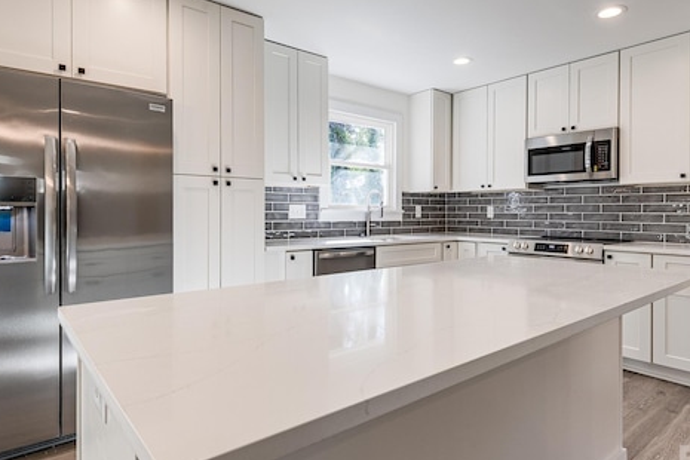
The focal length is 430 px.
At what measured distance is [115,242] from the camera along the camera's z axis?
2.20 metres

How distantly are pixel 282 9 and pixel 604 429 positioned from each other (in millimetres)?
2789

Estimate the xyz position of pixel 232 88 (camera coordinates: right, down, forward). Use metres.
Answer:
(-0.70, -0.89, 2.66)

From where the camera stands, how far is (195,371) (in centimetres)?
69

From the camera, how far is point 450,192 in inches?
184

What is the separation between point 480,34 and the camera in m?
2.96

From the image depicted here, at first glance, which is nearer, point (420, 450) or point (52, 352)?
point (420, 450)

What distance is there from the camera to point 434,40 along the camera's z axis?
3061mm

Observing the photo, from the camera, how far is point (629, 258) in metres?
2.97

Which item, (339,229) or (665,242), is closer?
(665,242)

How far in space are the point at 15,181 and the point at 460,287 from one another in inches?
78.7

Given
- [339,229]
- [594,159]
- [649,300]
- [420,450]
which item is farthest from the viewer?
[339,229]

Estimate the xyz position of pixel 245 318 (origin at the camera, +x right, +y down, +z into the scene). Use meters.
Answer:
(-0.24, 0.21, 1.05)

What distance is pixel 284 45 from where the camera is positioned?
10.5ft

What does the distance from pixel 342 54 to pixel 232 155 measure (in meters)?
1.34

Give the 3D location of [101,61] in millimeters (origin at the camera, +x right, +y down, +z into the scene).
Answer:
(-1254, -874, 2208)

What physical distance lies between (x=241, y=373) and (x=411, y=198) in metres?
4.13

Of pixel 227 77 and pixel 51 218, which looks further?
pixel 227 77

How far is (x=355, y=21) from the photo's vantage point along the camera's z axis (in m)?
2.76

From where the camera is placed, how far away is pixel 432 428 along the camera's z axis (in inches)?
41.5

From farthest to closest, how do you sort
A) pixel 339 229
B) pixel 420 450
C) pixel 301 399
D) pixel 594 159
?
pixel 339 229
pixel 594 159
pixel 420 450
pixel 301 399

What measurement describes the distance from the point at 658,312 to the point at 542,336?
2.69 metres

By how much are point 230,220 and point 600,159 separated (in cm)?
287
